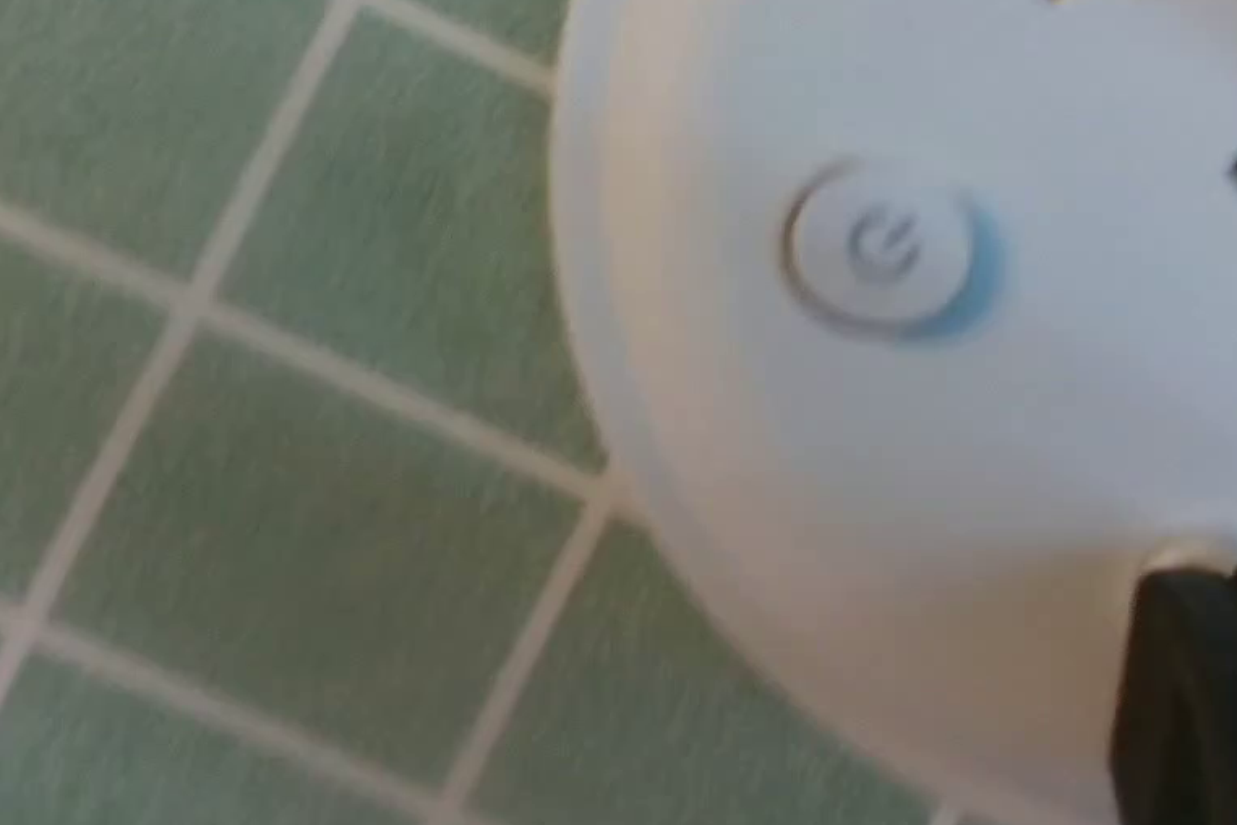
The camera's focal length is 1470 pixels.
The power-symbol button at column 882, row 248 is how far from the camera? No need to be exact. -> 12 cm
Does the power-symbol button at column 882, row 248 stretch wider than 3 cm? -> no
